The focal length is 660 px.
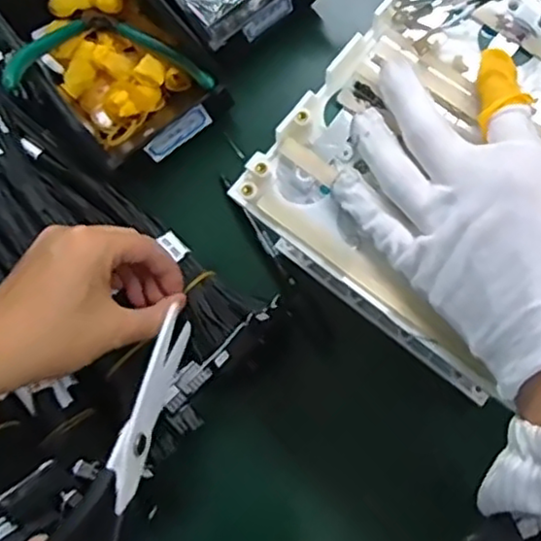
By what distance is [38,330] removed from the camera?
0.39m

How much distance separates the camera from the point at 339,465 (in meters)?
0.50

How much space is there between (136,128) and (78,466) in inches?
9.63

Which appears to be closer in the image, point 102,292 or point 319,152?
point 319,152

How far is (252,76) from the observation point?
53.7cm

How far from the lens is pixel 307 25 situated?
53.0 centimetres

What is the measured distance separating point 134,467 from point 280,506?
0.16 metres

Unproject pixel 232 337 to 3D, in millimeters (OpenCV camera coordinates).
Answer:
(-21, 39, 434)

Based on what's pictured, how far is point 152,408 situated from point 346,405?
17.6 centimetres

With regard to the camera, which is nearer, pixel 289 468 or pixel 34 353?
pixel 34 353

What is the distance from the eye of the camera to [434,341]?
317mm

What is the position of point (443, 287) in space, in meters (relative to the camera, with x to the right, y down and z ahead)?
(0.078, 0.007, 0.295)

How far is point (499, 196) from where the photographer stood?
26.9 cm

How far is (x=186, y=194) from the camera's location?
51.2 cm

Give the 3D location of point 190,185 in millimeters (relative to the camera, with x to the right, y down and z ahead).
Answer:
(-59, -67, 513)

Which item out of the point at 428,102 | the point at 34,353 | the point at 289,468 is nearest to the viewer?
the point at 428,102

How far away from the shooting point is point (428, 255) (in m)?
0.30

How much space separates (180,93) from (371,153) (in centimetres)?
24.5

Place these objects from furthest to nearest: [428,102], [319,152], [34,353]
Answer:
[34,353] > [319,152] > [428,102]

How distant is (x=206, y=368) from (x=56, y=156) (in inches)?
7.43

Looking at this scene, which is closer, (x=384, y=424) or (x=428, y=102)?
(x=428, y=102)

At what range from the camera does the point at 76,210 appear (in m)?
0.49

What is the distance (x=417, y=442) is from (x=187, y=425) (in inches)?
6.98
